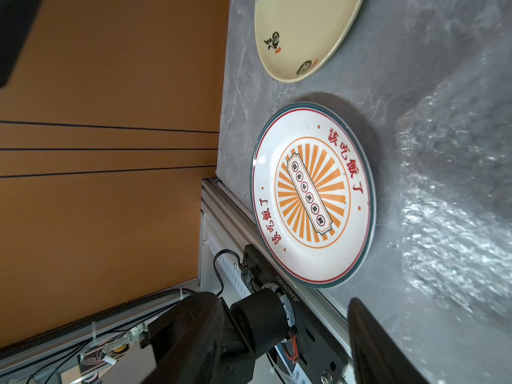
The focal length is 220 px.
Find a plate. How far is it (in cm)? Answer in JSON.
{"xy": [311, 176], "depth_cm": 23.0}
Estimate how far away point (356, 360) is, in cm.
8.5
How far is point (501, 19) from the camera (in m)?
0.12
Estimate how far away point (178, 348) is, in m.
0.07
